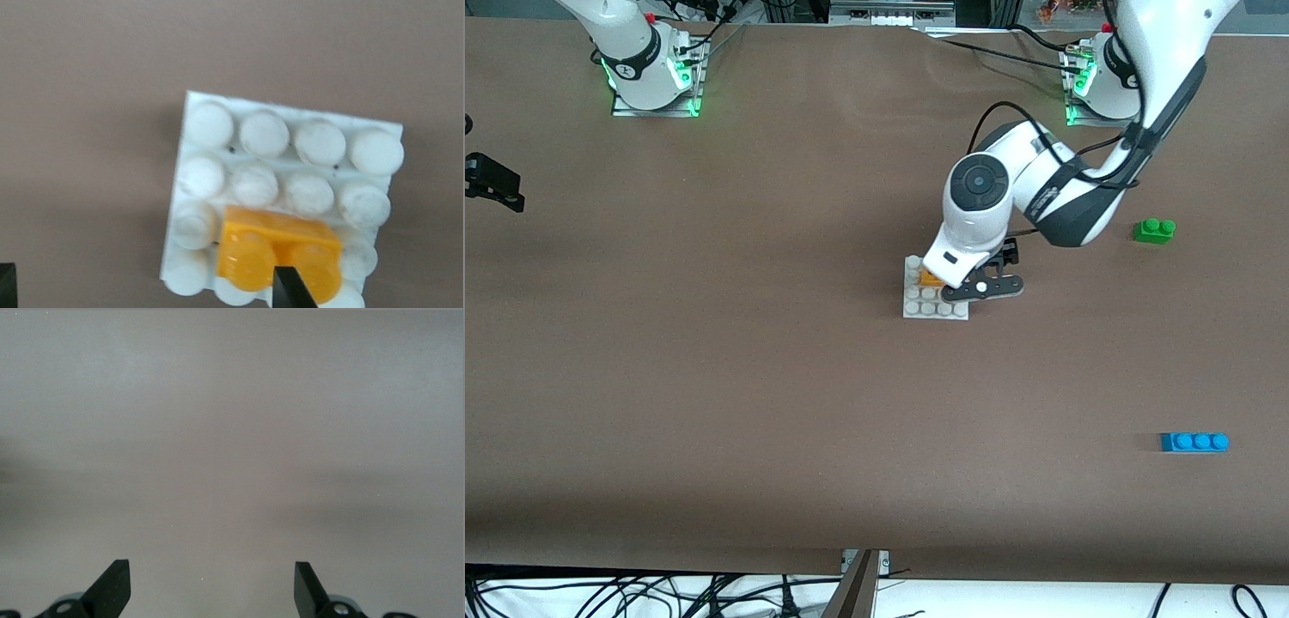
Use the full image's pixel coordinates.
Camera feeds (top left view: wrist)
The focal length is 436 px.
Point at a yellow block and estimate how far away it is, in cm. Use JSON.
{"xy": [282, 254], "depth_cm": 22.6}
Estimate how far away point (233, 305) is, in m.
0.268
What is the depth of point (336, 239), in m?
0.231
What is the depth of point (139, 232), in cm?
29.0
